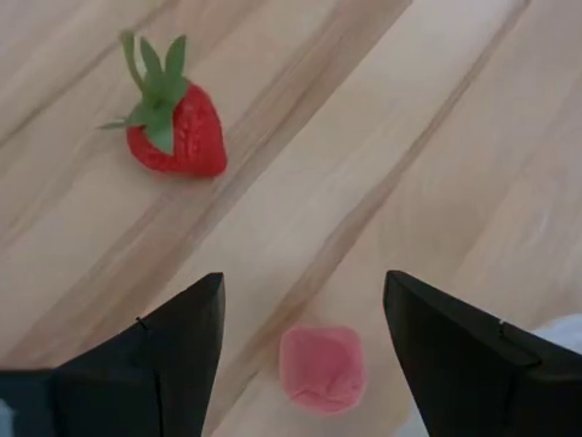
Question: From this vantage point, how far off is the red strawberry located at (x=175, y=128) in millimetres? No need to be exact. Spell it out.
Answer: One hundred seventeen millimetres

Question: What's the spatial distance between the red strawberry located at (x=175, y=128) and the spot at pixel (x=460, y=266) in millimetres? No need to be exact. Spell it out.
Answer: One hundred thirty-six millimetres

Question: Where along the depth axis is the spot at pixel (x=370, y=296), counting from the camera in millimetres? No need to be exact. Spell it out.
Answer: One hundred sixty-three millimetres

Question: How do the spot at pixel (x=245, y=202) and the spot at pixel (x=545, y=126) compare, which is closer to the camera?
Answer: The spot at pixel (x=245, y=202)

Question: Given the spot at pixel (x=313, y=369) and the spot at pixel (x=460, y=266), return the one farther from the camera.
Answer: The spot at pixel (x=460, y=266)

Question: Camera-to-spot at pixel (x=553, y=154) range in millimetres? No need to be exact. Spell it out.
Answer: Two hundred seven millimetres

